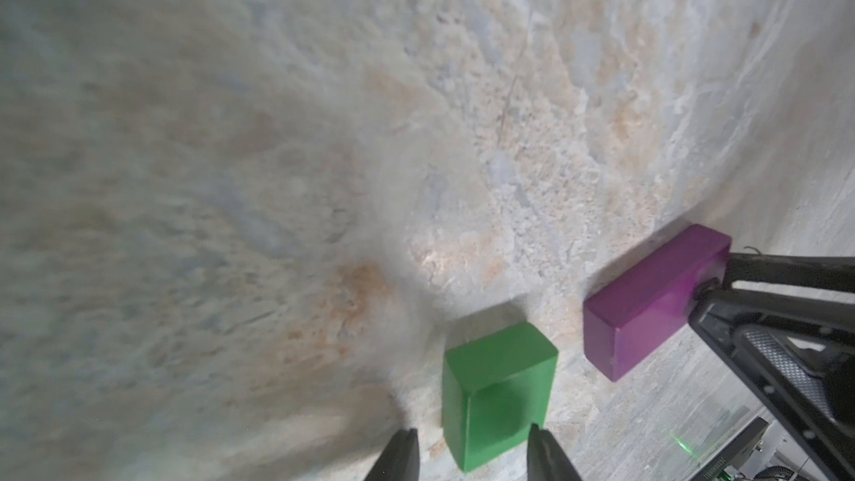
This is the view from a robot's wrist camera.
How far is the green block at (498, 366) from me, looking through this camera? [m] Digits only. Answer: 0.086
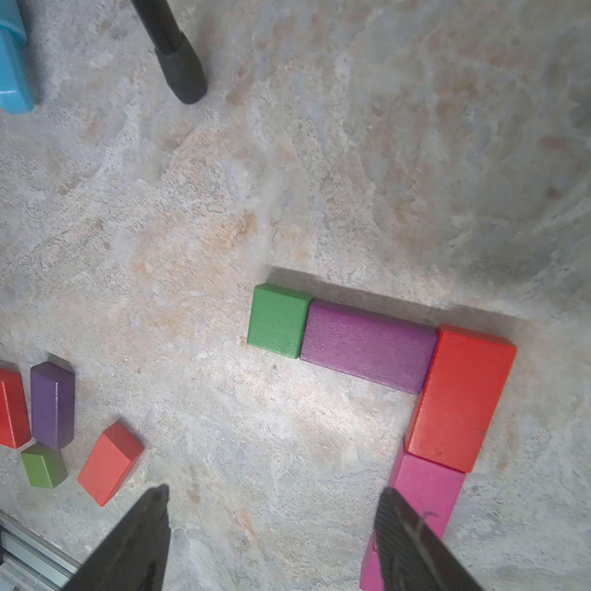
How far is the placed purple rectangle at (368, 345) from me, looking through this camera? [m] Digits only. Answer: 0.162
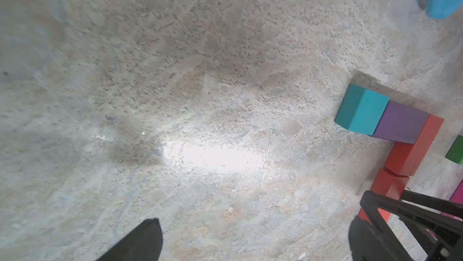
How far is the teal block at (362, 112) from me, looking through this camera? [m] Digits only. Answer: 0.144
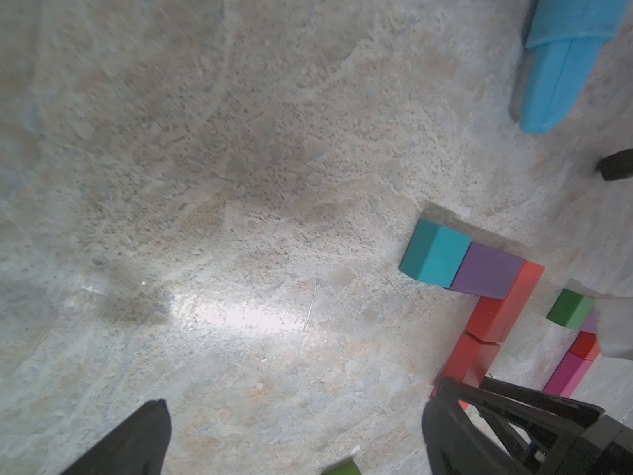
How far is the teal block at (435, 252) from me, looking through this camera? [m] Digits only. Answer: 0.145
